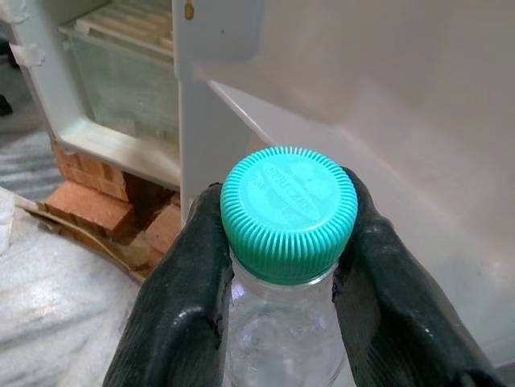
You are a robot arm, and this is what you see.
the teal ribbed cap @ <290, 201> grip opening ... 3 cm.
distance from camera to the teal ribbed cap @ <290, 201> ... 7 cm.
